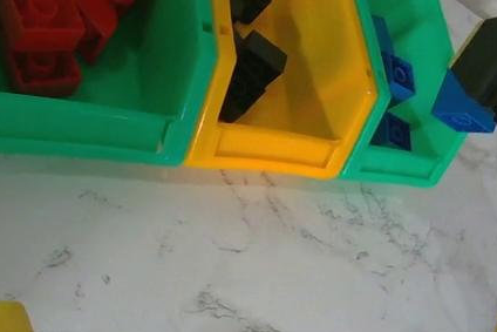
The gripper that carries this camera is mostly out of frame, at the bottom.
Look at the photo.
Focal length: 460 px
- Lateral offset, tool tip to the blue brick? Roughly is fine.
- Right: 12 centimeters
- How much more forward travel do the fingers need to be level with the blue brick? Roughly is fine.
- 21 centimeters
